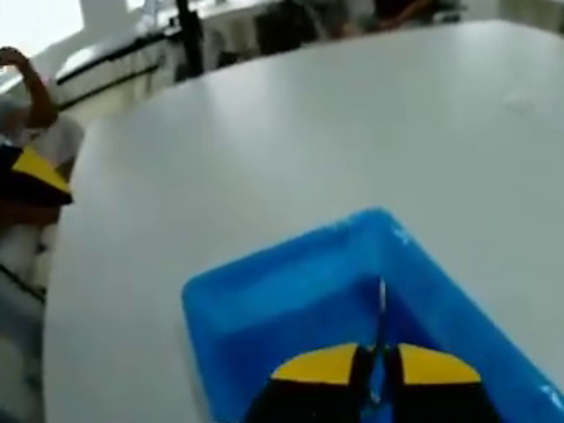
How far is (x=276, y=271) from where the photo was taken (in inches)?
7.64

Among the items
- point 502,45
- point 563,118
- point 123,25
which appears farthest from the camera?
point 123,25

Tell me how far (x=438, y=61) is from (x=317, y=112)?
0.289 metres

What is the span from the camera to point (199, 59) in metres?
0.827

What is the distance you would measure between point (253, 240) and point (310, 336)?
0.102 m

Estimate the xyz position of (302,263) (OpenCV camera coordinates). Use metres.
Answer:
(0.011, 0.029, 0.197)

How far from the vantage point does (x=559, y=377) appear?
13.3 centimetres

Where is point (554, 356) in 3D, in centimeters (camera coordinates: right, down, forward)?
(15.0, 9.2, 14.4)

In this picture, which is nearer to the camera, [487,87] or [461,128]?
[461,128]

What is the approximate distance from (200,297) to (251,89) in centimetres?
44.0

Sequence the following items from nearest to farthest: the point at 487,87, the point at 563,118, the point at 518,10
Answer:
1. the point at 563,118
2. the point at 487,87
3. the point at 518,10

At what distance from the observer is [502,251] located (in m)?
0.212

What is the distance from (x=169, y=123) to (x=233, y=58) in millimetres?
2178

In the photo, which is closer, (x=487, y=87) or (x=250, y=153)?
(x=250, y=153)

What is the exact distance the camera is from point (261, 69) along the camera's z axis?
2.069 feet

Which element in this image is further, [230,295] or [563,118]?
[563,118]

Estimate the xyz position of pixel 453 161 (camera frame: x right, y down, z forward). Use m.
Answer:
(0.164, -0.047, 0.303)

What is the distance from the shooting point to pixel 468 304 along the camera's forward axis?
133mm

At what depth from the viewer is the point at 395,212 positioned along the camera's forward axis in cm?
26.9

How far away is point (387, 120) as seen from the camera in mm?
388

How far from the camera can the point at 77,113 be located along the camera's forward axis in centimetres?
330.0

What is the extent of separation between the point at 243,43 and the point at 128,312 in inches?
101.65

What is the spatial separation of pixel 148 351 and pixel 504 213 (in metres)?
0.287
